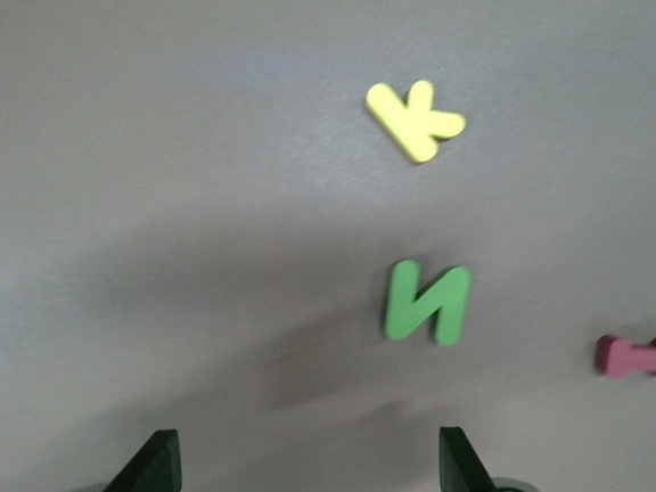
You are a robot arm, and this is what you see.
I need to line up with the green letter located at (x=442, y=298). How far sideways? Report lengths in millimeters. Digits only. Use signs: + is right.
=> 51
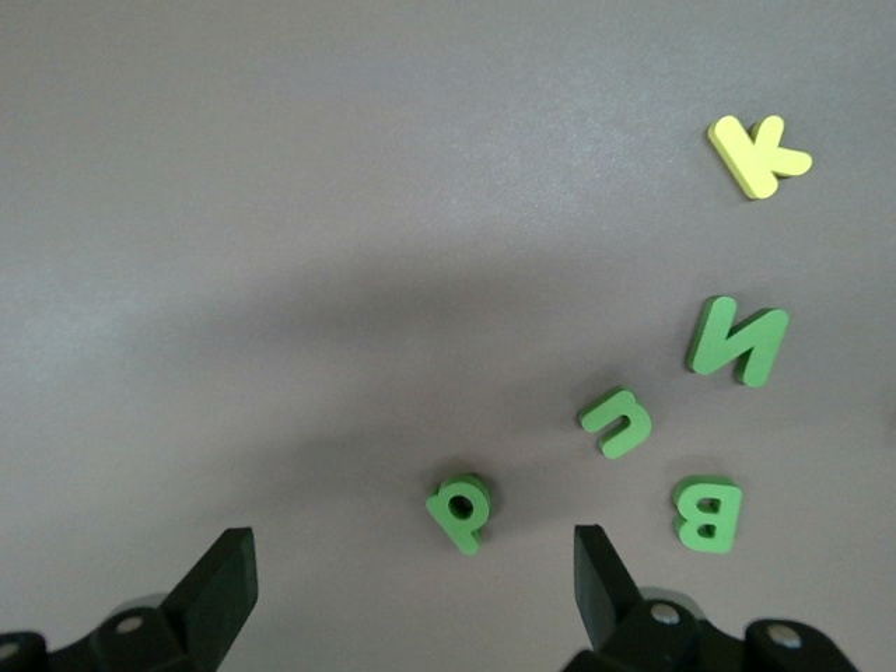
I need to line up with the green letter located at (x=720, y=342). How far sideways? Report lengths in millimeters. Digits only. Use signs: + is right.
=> 116
